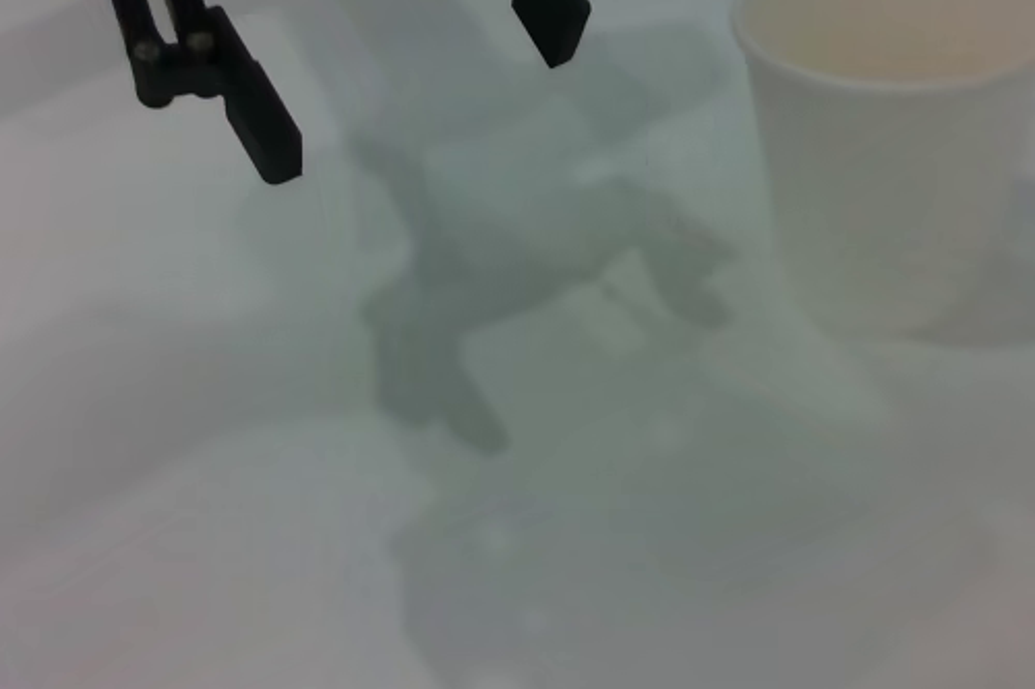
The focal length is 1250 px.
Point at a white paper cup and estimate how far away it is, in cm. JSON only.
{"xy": [895, 44], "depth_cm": 31.7}
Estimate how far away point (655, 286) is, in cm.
35.8
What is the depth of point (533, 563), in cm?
29.3
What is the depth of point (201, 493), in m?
0.318
